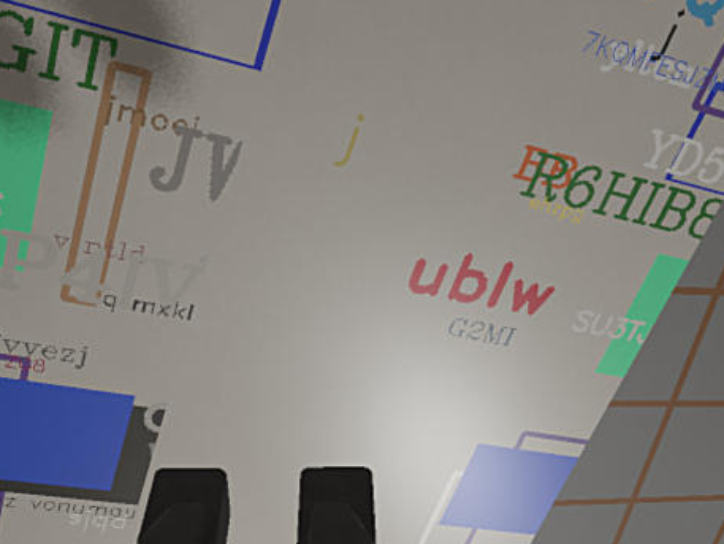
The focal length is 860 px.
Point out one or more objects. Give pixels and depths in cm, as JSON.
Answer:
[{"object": "book", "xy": [282, 246], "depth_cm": 14.4}]

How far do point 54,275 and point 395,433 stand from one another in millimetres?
72

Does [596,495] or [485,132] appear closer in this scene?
[485,132]

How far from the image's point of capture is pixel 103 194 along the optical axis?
0.133 m

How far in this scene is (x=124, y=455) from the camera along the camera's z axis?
0.158 meters

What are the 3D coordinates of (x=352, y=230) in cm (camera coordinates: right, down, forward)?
(-0.2, -0.7, 14.5)

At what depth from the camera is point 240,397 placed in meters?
0.157

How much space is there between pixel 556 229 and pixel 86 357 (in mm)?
85

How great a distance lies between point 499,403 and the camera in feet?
0.563

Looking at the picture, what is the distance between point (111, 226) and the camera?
135 mm

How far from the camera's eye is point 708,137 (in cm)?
15.1

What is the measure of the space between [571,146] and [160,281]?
0.238ft

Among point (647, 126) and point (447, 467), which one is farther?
point (447, 467)

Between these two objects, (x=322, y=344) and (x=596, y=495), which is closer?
(x=322, y=344)

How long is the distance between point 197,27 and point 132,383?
64mm

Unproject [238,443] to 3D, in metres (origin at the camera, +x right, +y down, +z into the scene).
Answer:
(-0.023, 0.032, 0.163)

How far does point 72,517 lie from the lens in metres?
0.163

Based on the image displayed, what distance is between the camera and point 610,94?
14.3cm
